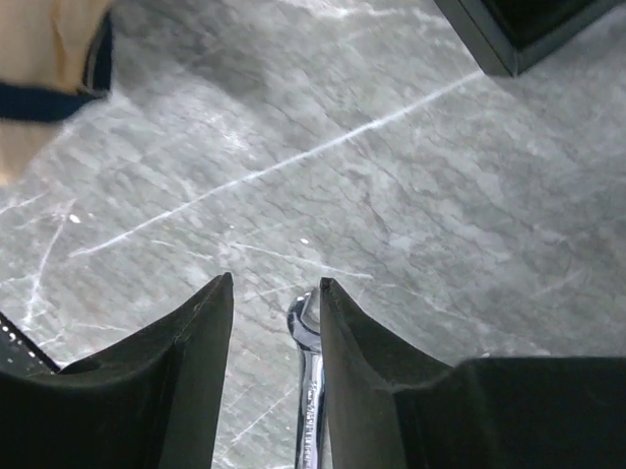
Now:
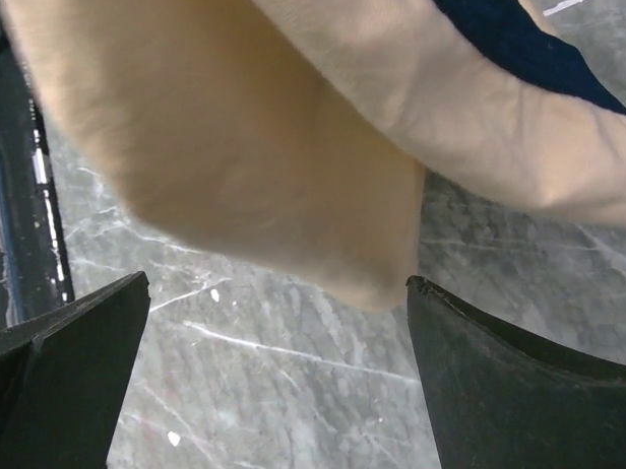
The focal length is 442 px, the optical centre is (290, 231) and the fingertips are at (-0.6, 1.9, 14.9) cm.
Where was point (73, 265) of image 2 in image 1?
out of view
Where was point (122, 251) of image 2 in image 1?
out of view
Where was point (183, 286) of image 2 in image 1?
[50, 229]
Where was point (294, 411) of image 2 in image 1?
[178, 263]
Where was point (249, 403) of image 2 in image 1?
[148, 280]
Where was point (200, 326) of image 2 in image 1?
[81, 250]
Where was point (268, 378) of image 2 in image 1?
[148, 252]
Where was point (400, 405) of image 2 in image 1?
[236, 206]
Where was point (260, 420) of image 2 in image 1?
[163, 287]
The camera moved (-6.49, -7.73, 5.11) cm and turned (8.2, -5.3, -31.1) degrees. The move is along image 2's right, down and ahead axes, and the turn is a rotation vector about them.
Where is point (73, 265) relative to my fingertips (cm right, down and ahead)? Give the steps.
Same point in image 1: out of view, so can't triangulate
Estimated depth ≈ 34.7 cm
Right of the camera = (x − centre x) × depth / focal length = (73 − 290) × 34.7 / 442 = -17.0 cm
Down from the camera = (y − centre y) × depth / focal length = (265 − 231) × 34.7 / 442 = 2.7 cm
Offset = (right, down, depth) − fingertips = (-17.0, 2.7, 34.7) − (-0.6, 1.9, 14.9) = (-16.4, 0.8, 19.8) cm
Is that point where the fingertips would close? no
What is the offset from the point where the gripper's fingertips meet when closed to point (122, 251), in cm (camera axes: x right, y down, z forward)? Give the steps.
Same point in image 1: out of view, so can't triangulate
Estimated depth ≈ 32.4 cm
Right of the camera = (x − centre x) × depth / focal length = (122 − 290) × 32.4 / 442 = -12.3 cm
Down from the camera = (y − centre y) × depth / focal length = (251 − 231) × 32.4 / 442 = 1.5 cm
Offset = (right, down, depth) − fingertips = (-12.3, 1.5, 32.4) − (-0.6, 1.9, 14.9) = (-11.7, -0.4, 17.5) cm
Is that point where the fingertips would close? no
